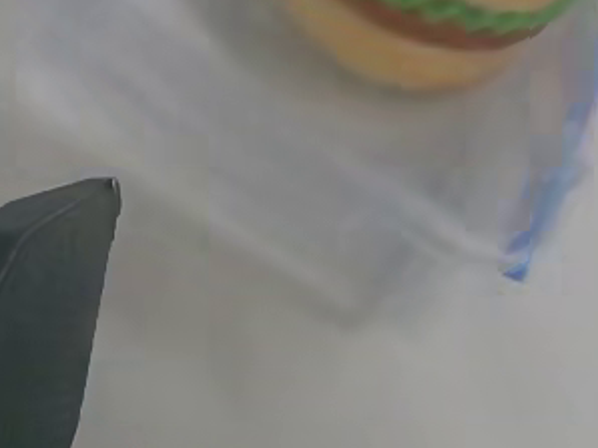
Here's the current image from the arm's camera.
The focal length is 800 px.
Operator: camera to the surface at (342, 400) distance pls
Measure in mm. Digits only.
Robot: 167
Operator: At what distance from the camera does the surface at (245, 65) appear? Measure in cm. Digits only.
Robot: 19.6
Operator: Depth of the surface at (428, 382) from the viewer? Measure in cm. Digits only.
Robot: 17.4
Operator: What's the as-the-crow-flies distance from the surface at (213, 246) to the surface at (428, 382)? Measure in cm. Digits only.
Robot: 5.5
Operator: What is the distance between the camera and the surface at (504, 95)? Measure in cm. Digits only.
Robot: 21.2
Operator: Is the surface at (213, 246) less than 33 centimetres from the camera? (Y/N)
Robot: Y
